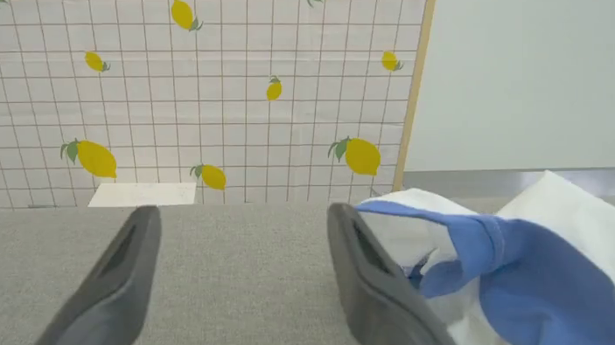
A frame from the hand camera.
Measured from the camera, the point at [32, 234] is 353 millimetres away.
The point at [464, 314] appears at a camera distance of 235 millimetres.
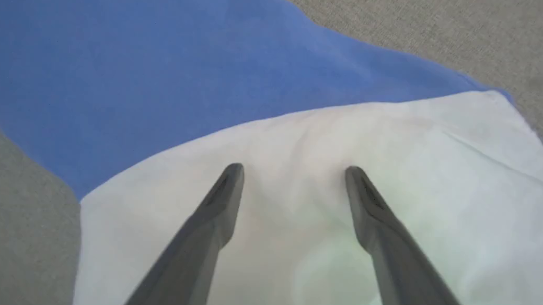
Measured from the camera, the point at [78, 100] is 146 millimetres away.
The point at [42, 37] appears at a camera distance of 151 millimetres.
